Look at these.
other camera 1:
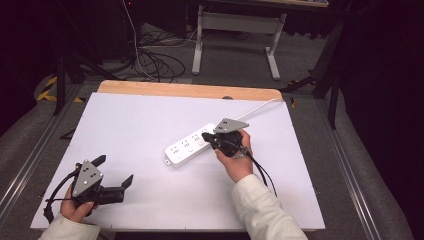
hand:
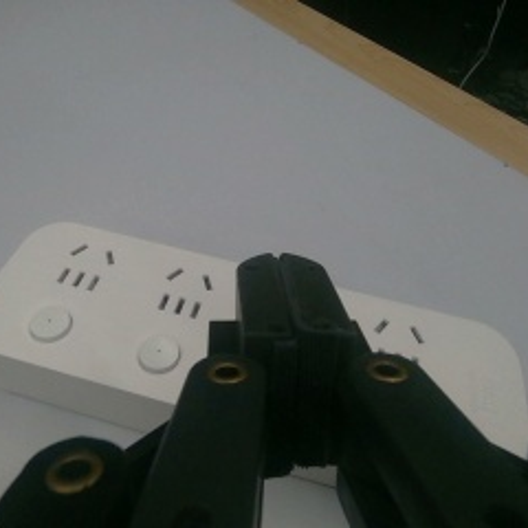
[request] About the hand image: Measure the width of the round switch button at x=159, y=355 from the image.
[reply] about 0.015 m
